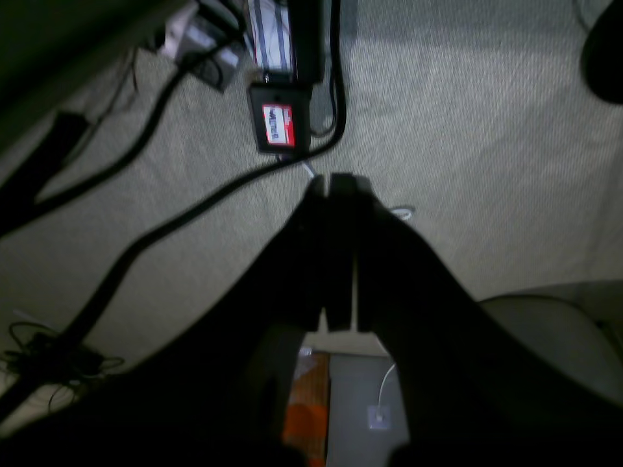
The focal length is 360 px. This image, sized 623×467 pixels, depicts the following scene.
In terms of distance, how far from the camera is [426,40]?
529 millimetres

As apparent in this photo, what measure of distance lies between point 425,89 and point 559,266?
0.629 metres

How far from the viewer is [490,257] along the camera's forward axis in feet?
2.834

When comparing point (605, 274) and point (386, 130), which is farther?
point (605, 274)

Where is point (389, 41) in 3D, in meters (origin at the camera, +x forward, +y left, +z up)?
(0.537, -0.120, 0.296)

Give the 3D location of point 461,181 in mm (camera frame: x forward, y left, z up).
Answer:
(709, -311, 107)

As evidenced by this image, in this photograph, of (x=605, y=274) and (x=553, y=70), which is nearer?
(x=553, y=70)

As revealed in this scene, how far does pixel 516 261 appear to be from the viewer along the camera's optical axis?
0.863 metres

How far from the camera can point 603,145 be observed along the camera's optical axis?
61.7 cm

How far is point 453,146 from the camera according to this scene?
65.5cm

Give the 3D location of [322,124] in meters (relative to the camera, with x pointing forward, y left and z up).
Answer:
(0.652, -0.022, 0.200)

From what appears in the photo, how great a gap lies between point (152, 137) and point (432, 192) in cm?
58.9

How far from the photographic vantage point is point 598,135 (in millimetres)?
603

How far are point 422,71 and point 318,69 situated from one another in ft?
0.570

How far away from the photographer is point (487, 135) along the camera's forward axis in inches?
24.82

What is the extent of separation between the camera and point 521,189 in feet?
2.320

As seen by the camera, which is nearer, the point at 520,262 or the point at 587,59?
the point at 587,59

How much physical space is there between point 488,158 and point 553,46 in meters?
0.211

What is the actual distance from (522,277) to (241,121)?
0.804 meters

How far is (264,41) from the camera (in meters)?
0.500

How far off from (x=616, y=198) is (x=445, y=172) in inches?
15.16
